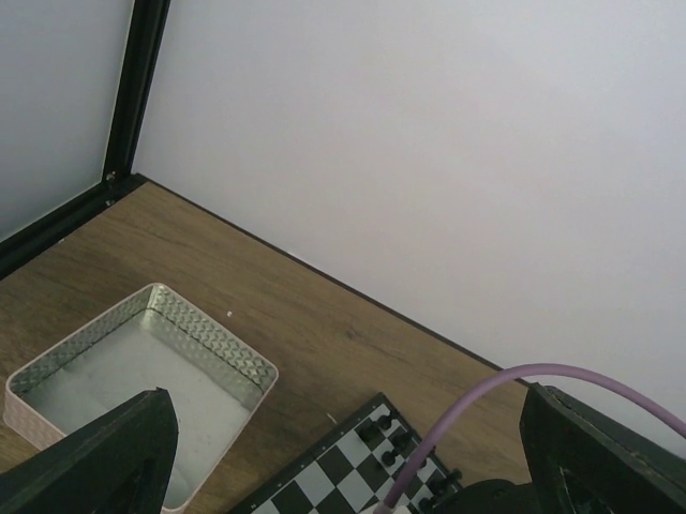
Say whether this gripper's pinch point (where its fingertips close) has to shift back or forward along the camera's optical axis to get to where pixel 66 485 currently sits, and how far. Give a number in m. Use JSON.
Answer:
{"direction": "back", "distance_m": 0.035}

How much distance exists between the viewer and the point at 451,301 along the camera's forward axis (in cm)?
71.1

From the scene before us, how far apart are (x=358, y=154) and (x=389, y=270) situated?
0.20m

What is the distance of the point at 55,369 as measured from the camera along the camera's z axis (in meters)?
0.38

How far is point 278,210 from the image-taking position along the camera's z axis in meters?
0.67

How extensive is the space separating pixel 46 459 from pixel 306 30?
0.56 m

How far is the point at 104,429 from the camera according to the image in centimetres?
7.1

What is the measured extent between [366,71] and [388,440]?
1.501 ft

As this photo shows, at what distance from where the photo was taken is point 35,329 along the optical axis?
0.41m

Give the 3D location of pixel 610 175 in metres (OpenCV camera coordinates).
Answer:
(0.351, -0.114, 0.555)

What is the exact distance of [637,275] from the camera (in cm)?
62.9

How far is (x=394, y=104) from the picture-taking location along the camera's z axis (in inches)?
21.70

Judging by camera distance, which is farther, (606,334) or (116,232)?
(606,334)

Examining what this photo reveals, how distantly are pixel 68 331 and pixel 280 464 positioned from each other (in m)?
0.25

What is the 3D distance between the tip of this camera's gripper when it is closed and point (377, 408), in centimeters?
45.1

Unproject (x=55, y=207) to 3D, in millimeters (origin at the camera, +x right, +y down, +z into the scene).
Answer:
(-405, -74, 576)

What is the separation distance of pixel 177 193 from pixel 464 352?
1.856ft

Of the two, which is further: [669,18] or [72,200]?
[72,200]

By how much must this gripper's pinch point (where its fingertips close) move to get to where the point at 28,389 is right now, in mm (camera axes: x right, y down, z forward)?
(-276, 77, 264)

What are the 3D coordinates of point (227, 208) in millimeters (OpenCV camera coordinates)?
(-194, -85, 683)

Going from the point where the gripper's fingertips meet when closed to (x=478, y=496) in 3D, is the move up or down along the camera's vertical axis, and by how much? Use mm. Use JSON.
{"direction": "down", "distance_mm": 76}

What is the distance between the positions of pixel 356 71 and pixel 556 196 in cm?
32.4

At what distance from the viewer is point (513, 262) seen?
0.65 meters

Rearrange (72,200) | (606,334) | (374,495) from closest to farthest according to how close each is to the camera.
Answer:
(374,495), (72,200), (606,334)

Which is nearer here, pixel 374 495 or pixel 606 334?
pixel 374 495

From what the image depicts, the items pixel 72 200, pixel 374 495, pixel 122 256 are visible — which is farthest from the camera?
pixel 72 200

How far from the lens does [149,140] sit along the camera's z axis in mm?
639
